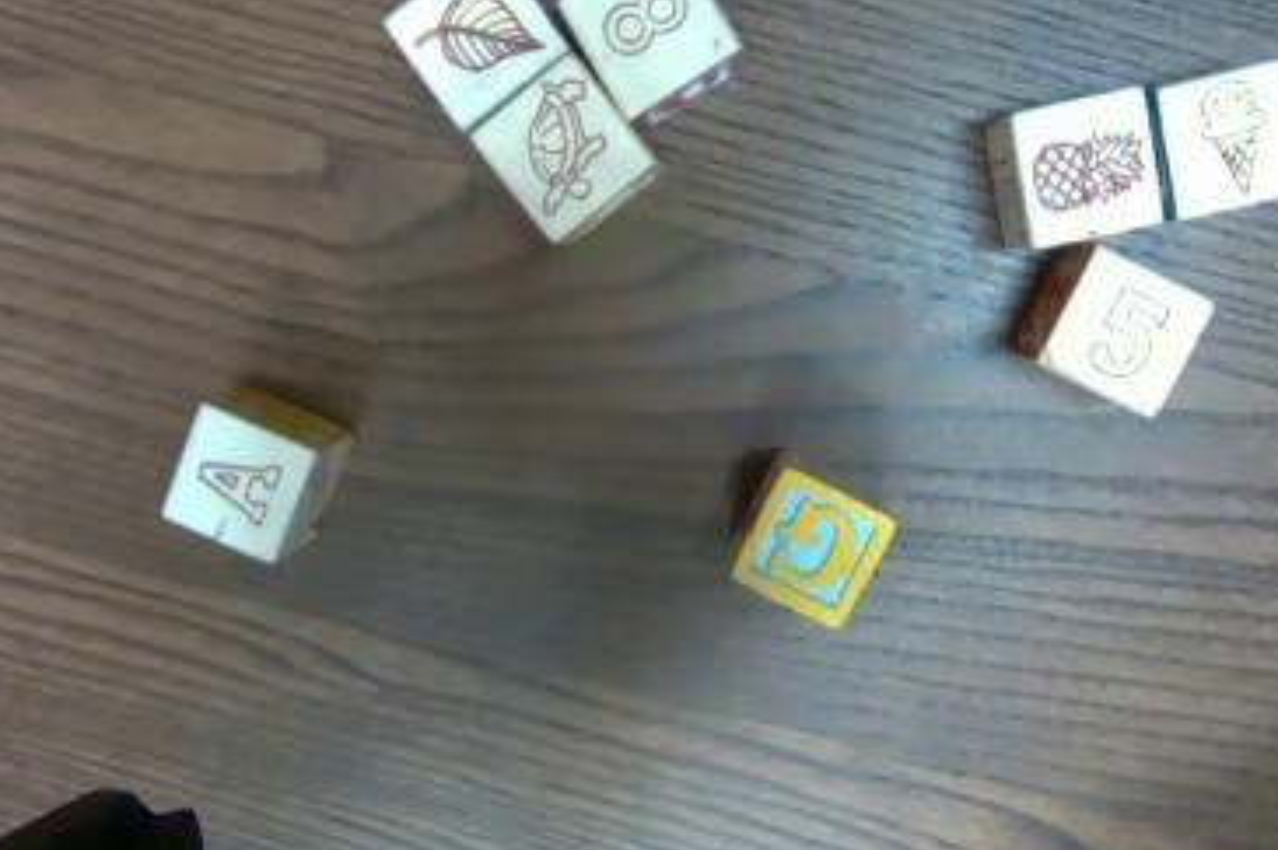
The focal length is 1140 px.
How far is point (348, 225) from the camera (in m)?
0.28
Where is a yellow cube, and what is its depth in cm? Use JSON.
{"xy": [821, 533], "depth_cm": 26.5}
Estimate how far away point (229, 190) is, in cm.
28.5
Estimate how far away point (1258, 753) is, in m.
0.30
